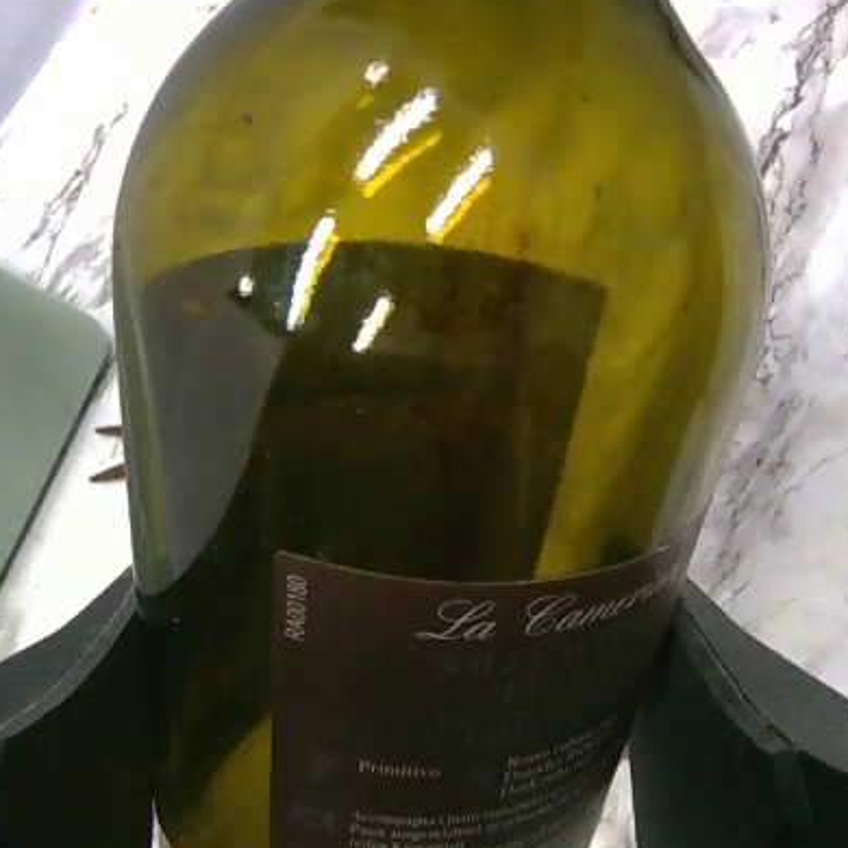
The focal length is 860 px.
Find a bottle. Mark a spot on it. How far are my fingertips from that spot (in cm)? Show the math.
Where the fingertips would meet: at (411, 577), depth ≈ 14.9 cm
Bottle: at (440, 229), depth ≈ 8.5 cm
Ahead = object depth − fingertip depth = 8.5 − 14.9 = -6.4 cm
Right of the fingertips ≈ 0.6 cm
Down from the fingertips ≈ -4.3 cm
Distance = √(ahead² + right² + down²) = √((-6.4)² + 0.6² + (-4.3)²) = 7.7 cm
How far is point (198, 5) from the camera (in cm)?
46.4
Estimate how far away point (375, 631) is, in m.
0.09
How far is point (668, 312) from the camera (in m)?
0.09
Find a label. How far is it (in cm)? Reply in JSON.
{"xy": [455, 718], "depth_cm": 9.8}
